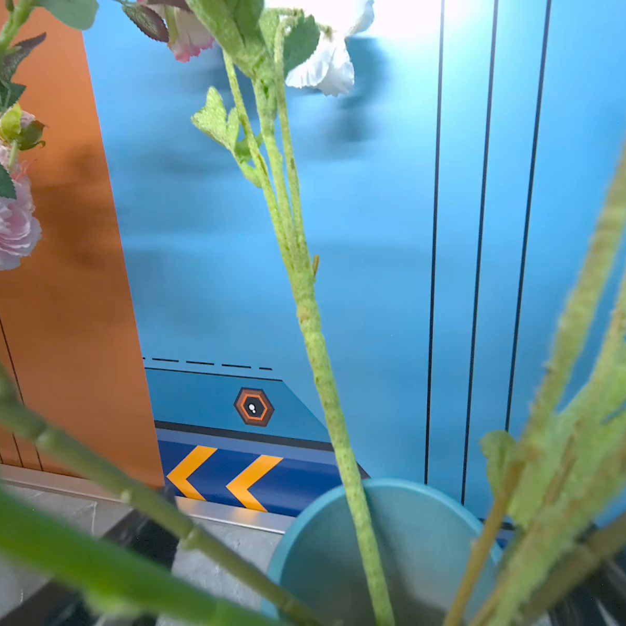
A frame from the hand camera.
Query: Should the TCP slide left or right to align with the green stem near (117, 577)?
Result: left
Query: Give the depth of the green stem near (117, 577) relative to the camera. [cm]
Result: around 5.8 cm
